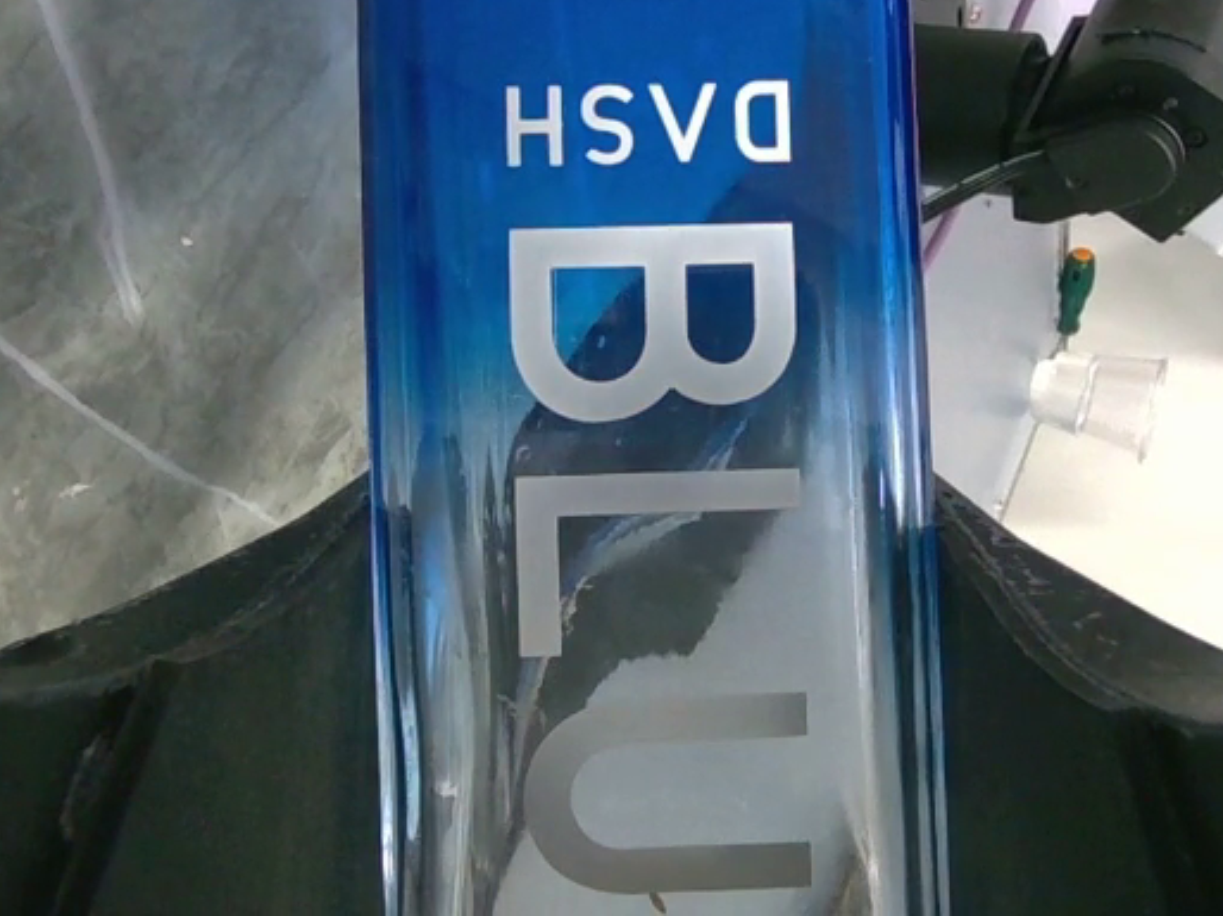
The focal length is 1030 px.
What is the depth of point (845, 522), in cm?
10.5
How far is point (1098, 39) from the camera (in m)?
0.34
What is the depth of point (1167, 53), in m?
0.33
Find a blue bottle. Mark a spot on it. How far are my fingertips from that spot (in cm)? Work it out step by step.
Where the fingertips would meet: pixel (680, 472), depth ~ 14.9 cm
Blue bottle: pixel (660, 557), depth ~ 10.3 cm
Ahead = object depth - fingertip depth = 10.3 - 14.9 = -4.6 cm
Right of the fingertips ~ 0.0 cm
Down from the fingertips ~ 0.3 cm
Distance = sqrt(ahead**2 + right**2 + down**2) = sqrt((-4.6)**2 + 0.0**2 + 0.3**2) = 4.6 cm
